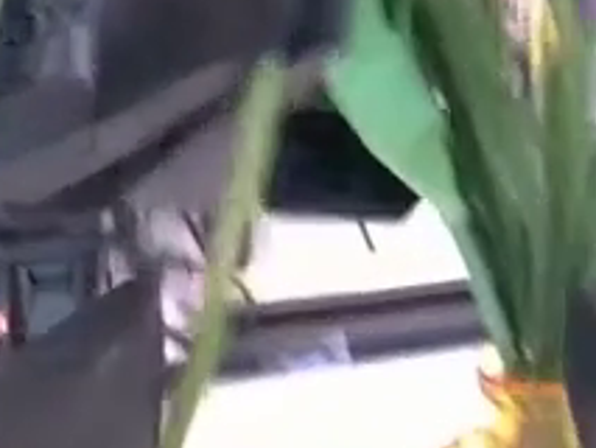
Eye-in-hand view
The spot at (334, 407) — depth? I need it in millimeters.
Estimated at 477 mm.

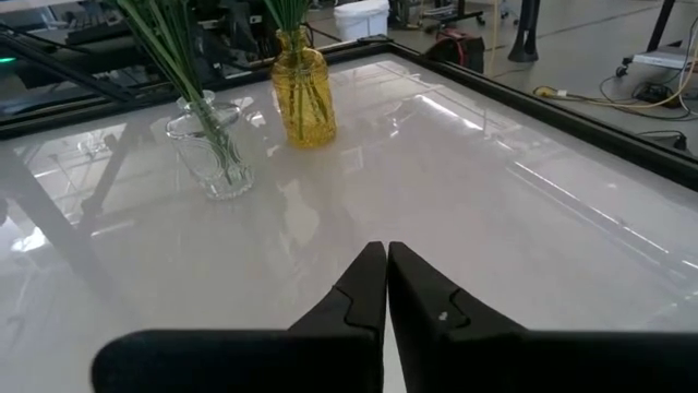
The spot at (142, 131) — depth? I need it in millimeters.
Estimated at 509 mm.

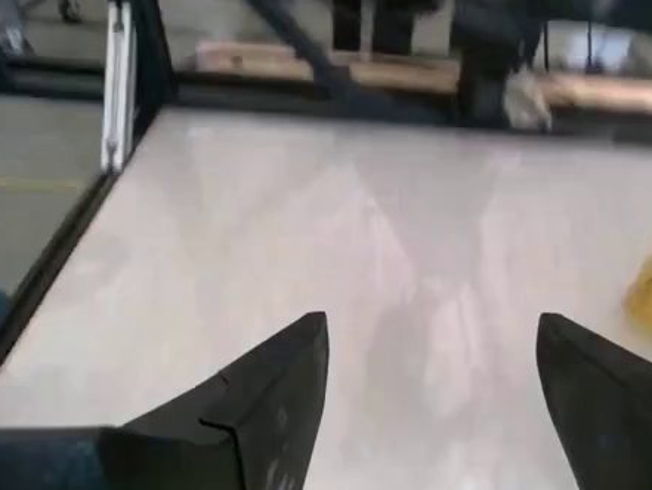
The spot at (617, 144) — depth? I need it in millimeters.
Estimated at 525 mm.

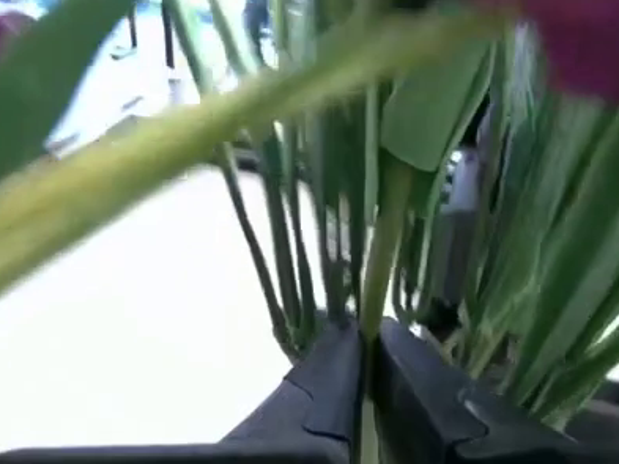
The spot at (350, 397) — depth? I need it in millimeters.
Estimated at 70 mm.

